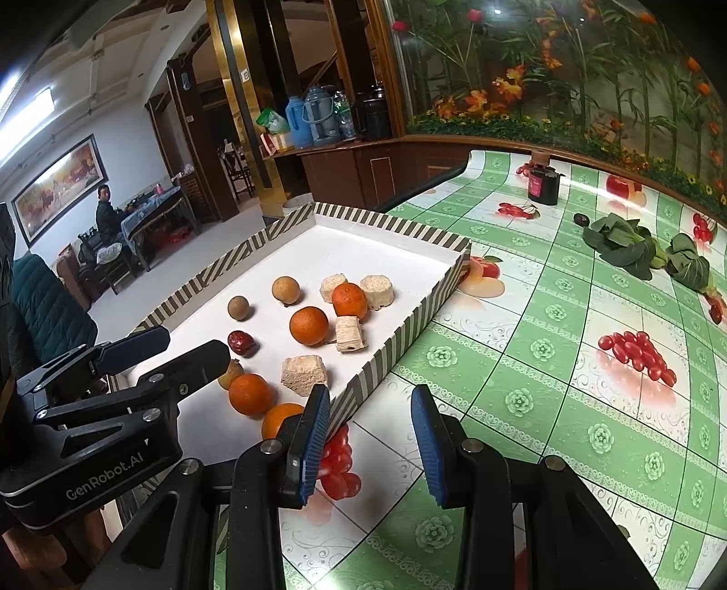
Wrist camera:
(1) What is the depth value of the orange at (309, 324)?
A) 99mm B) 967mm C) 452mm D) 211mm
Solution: D) 211mm
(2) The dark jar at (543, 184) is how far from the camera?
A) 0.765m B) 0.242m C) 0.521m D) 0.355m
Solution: D) 0.355m
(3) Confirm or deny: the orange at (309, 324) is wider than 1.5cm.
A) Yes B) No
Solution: A) Yes
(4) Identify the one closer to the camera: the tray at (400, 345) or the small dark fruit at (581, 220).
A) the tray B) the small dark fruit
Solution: A) the tray
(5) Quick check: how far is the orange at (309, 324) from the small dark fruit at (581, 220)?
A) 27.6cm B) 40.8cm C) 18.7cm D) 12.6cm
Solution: B) 40.8cm
